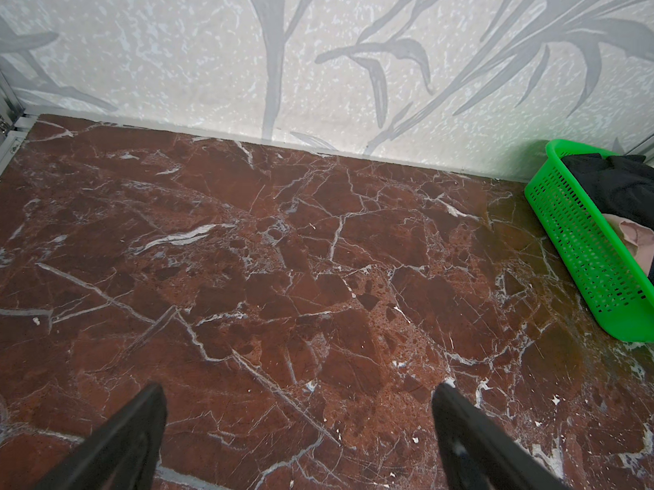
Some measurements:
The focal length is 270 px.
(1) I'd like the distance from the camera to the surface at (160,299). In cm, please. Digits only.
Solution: 28.9
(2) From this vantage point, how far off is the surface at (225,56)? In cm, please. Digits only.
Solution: 38.6
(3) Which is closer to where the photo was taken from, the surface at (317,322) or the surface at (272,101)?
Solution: surface at (317,322)
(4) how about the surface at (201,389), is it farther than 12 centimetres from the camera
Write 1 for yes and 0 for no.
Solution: 1
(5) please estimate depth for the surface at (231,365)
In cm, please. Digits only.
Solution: 28.0
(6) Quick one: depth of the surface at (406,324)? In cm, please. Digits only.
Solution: 37.4
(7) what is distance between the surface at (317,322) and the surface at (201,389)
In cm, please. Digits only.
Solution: 14.1
